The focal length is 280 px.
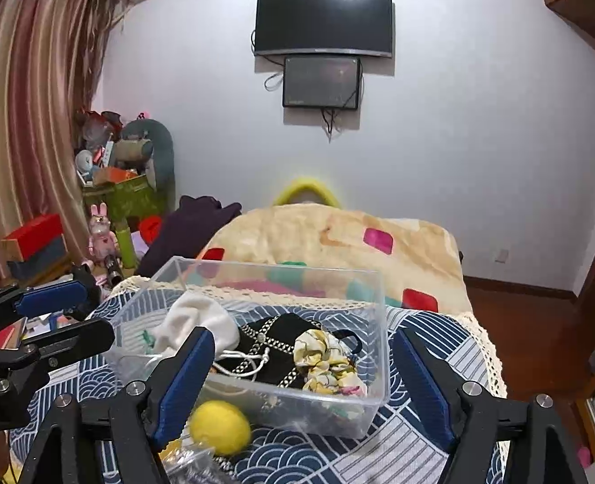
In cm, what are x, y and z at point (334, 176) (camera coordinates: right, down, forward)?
(20.3, -36.9, 151.9)

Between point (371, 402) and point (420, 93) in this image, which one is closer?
point (371, 402)

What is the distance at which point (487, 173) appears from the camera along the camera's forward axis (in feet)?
4.190

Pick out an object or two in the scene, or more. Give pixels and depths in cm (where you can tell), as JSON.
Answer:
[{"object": "clear plastic bin", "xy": [373, 360]}, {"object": "white drawstring pouch", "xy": [202, 319], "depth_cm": 22.3}, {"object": "floral scrunchie", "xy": [328, 360], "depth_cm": 22.1}, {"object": "yellow ball", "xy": [220, 427], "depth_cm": 16.6}, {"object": "blue-and-white wave-pattern cloth", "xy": [355, 468], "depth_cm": 16.0}, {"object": "black chain-print cloth", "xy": [283, 346]}]

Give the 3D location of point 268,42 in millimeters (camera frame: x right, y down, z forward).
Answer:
(-157, -1086, 1216)

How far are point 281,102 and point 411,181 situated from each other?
0.839 metres

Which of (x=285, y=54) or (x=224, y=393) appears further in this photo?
(x=285, y=54)

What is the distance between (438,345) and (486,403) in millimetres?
223

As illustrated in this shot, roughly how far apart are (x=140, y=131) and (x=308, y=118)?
3.562 feet

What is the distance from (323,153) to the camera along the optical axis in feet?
4.860

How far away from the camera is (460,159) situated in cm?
129.3

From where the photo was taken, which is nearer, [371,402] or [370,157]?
[371,402]

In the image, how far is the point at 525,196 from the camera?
4.081 feet

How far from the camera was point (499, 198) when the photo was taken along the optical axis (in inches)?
51.45

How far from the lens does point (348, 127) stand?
138.9 cm

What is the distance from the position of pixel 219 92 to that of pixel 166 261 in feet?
3.920

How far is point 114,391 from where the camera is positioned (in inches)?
8.86

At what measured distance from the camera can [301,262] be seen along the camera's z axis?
2.180ft
